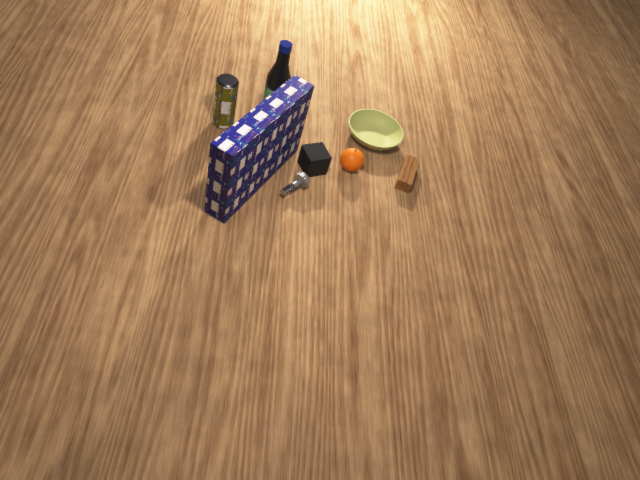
distance from the bolt @ (x=298, y=182) to the block @ (x=314, y=159):
0.2 ft
farther from viewpoint the block @ (x=314, y=159) vs the bowl @ (x=375, y=129):
The bowl
the surface at (x=601, y=404) distance from lens:
3.5 ft
